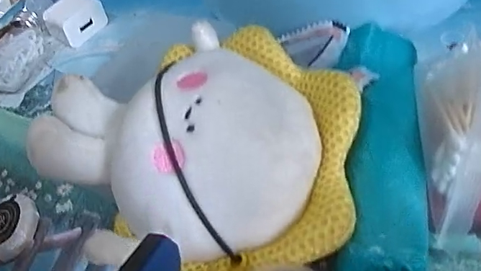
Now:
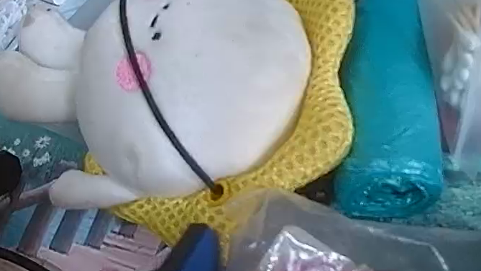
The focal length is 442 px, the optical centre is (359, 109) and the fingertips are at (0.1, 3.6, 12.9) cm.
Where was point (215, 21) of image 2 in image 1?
[241, 120]
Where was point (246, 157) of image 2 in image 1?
[263, 235]
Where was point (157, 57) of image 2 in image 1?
[191, 147]
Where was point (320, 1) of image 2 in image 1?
[331, 99]
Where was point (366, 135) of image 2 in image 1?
[366, 223]
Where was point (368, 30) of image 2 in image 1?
[370, 122]
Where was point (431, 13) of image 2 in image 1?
[427, 107]
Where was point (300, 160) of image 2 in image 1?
[310, 242]
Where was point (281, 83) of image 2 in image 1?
[296, 176]
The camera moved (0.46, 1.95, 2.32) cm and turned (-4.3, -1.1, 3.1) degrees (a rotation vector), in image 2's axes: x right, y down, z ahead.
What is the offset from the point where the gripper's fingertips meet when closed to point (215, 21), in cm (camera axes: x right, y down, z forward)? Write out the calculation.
Same point in image 1: (241, 120)
Lens distortion: too large to triangulate
Depth by eye ≈ 11.5 cm
Right of the camera ≈ -3.9 cm
Down from the camera ≈ -2.4 cm
Offset = (right, down, depth) - fingertips = (-3.9, -2.4, 11.5) - (0.1, 3.6, 12.9) = (-4.0, -6.0, -1.4) cm
Between the fingers? no
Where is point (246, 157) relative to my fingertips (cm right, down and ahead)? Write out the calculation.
Same point in image 1: (263, 235)
Lens distortion: too large to triangulate
Depth by eye ≈ 12.0 cm
Right of the camera = (x - centre x) · depth / focal length = (246 - 359) · 12.0 / 442 = -3.1 cm
Down from the camera = (y - centre y) · depth / focal length = (157 - 109) · 12.0 / 442 = 1.3 cm
Offset = (right, down, depth) - fingertips = (-3.1, 1.3, 12.0) - (0.1, 3.6, 12.9) = (-3.2, -2.3, -0.9) cm
Between the fingers? no
